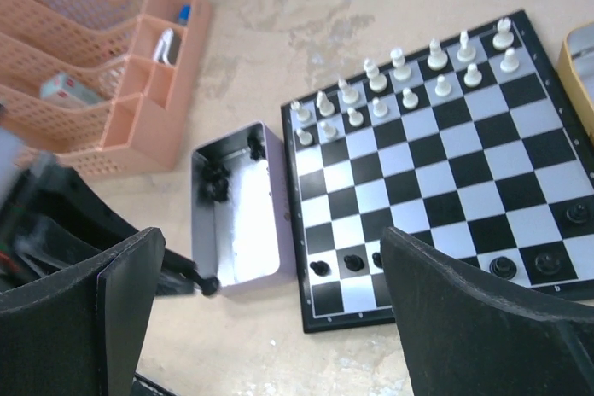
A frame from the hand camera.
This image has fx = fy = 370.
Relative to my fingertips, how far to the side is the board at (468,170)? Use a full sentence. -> The off-center distance of the board at (468,170) from the gripper centerline is 18.3 centimetres to the right.
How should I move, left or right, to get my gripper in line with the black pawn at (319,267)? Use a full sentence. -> In the photo, the black pawn at (319,267) is found to the right of the gripper.
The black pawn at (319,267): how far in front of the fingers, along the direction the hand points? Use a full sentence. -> The along-axis distance from the fingertips to the black pawn at (319,267) works out to 9.6 centimetres.
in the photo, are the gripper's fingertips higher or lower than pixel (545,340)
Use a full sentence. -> The gripper's fingertips are higher in the photo.
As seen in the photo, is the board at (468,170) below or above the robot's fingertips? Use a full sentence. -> In the photo, the board at (468,170) is above the robot's fingertips.
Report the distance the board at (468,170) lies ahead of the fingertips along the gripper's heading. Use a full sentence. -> Along where the gripper points, the separation between its tips and the board at (468,170) is 15.4 centimetres.
